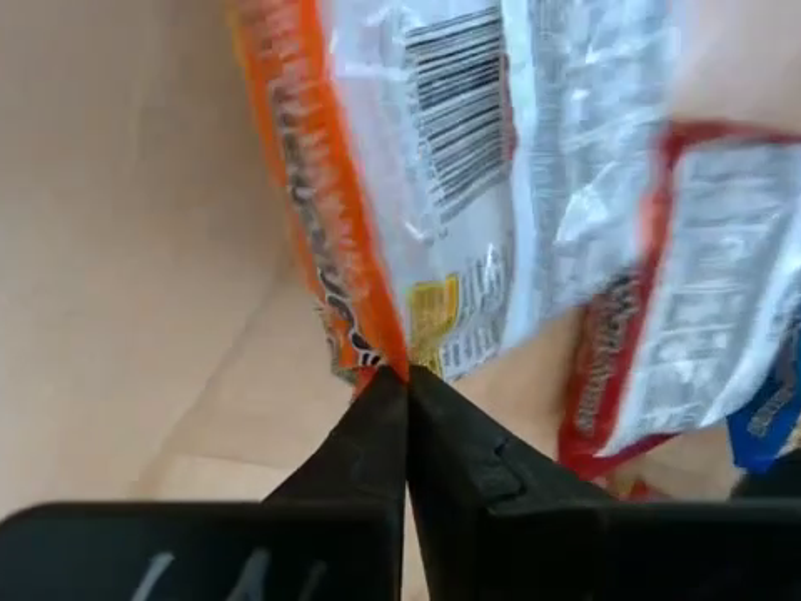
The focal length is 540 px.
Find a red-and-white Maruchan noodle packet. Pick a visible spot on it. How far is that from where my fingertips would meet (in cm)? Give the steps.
Where the fingertips would meet: pixel (406, 400), depth: about 11.0 cm
Red-and-white Maruchan noodle packet: pixel (683, 326), depth: about 18.0 cm
Ahead = object depth - fingertip depth = 18.0 - 11.0 = 7.0 cm
Right of the fingertips: about 10.0 cm
Down from the fingertips: about -1.2 cm
Straight-line distance = sqrt(ahead^2 + right^2 + down^2) = sqrt(7.0^2 + 10.0^2 + (-1.2)^2) = 12.3 cm
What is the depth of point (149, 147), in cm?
10.5
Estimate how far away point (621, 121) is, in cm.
11.7
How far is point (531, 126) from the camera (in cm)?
10.6
